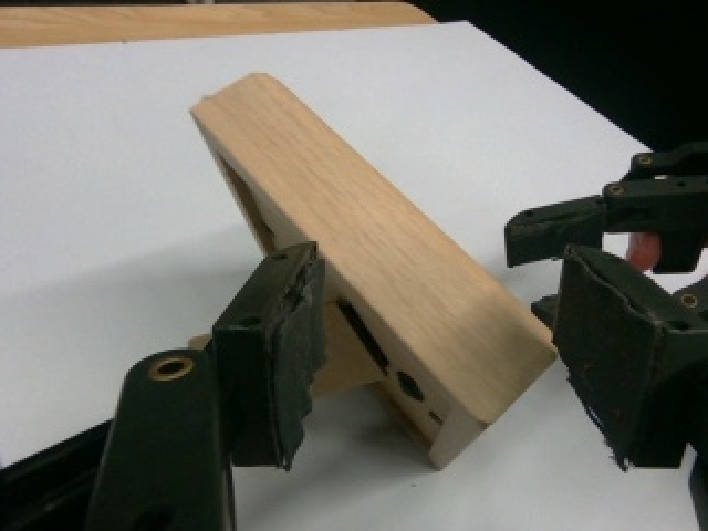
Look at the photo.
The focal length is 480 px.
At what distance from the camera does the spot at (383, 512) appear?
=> approximately 7.4 in
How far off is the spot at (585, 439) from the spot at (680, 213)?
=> approximately 4.7 in
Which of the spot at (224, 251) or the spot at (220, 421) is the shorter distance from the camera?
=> the spot at (220, 421)
